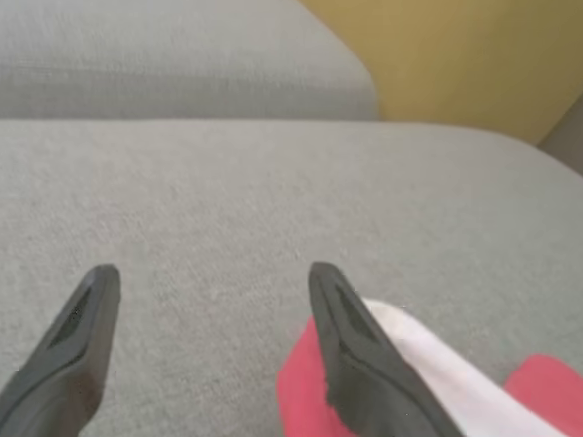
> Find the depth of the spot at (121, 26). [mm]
It's 435 millimetres away.
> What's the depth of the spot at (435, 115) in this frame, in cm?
67.7 centimetres.
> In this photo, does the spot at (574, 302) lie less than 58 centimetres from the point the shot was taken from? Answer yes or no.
yes
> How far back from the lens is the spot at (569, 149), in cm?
Around 83.1 centimetres.
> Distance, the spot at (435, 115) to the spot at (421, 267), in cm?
Somewhere around 45.5 centimetres.
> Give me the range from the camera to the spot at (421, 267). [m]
Depth: 0.266 metres.
